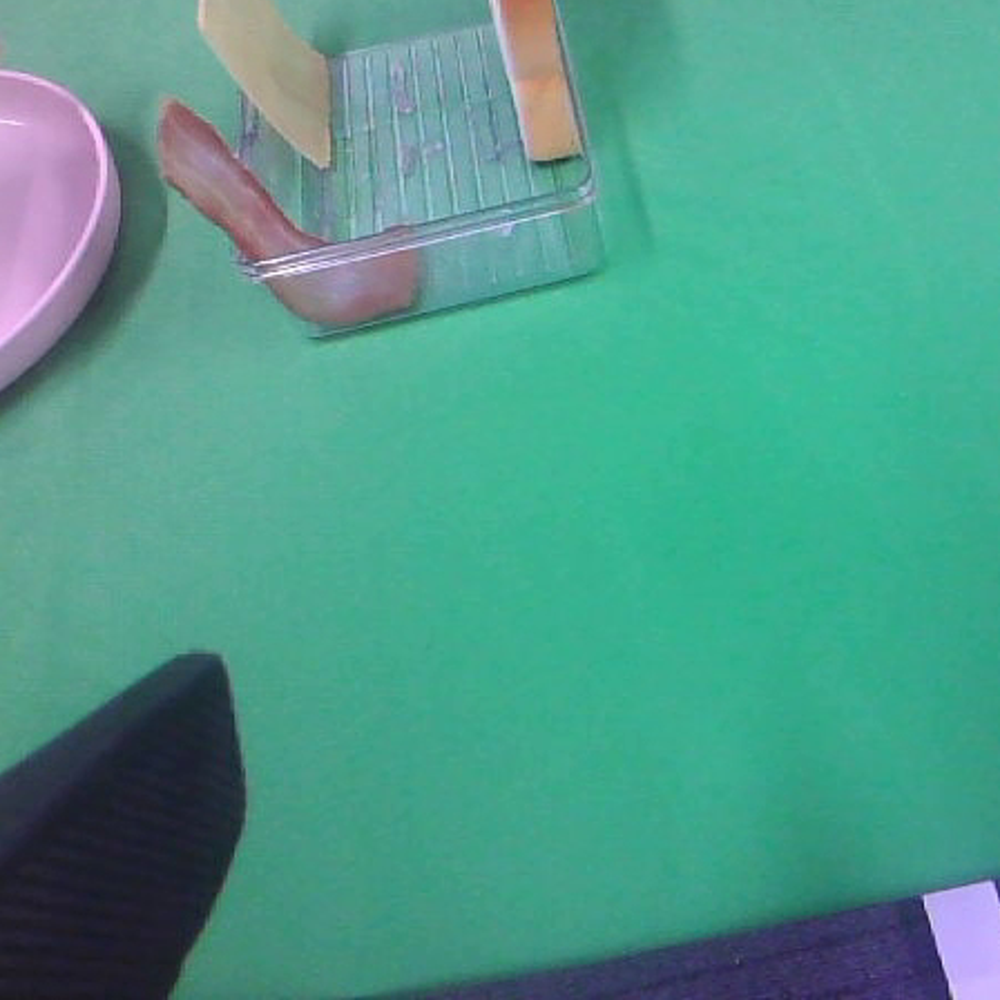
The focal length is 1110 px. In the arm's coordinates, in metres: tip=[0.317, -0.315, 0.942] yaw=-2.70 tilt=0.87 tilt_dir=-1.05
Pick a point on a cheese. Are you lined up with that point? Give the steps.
Cheese: pixel (275, 68)
Spot straight below the gripper: (688, 912)
Error right in the picture ≈ -0.167 m
Error up in the picture ≈ 0.328 m
Picture right, in the arm's axes = (cos(yaw), sin(yaw)) = (cos(-2.70), sin(-2.70)) = (-0.904, -0.427)
Picture up, in the arm's axes = (-sin(yaw), cos(yaw)) = (0.427, -0.904)
Move = error right × picture right + error up × picture up = -0.167 × (-0.904, -0.427) + 0.328 × (0.427, -0.904) = (0.291, -0.225) m
Goal = tip + move = (0.317, -0.315) + (0.291, -0.225) = (0.608, -0.540) m
Length of the move = √(0.291² + (-0.225)²) = 0.368 m
Lined up (within 0.02 m)? 0.368 ≥ 0.02, so no
